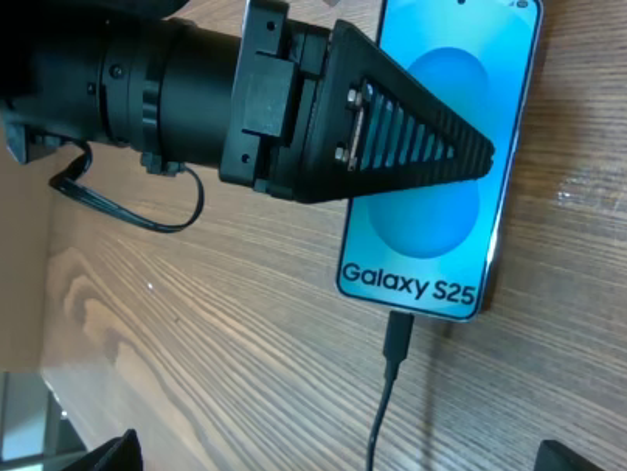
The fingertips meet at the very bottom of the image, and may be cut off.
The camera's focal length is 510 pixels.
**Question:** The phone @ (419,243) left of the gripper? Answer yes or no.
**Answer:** No.

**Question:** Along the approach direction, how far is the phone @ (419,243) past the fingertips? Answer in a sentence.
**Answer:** Depth-wise, along the approach, the phone @ (419,243) lies in front of the fingers by 14.8 centimeters.

